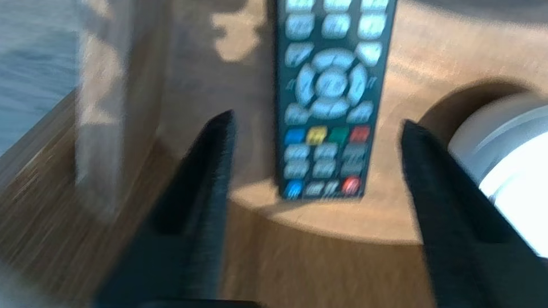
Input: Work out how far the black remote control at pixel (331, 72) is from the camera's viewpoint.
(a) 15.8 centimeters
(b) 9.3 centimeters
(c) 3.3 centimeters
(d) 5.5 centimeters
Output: (a) 15.8 centimeters
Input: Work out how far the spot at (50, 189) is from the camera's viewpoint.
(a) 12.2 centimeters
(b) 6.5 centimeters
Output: (a) 12.2 centimeters
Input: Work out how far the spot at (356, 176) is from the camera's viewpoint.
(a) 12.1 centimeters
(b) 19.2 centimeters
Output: (b) 19.2 centimeters
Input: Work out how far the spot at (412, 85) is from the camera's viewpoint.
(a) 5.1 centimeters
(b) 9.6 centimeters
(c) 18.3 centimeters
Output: (c) 18.3 centimeters
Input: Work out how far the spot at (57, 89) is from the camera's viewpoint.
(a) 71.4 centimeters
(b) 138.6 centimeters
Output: (a) 71.4 centimeters
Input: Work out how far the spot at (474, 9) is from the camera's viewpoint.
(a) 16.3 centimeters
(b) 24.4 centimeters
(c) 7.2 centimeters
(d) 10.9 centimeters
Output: (a) 16.3 centimeters
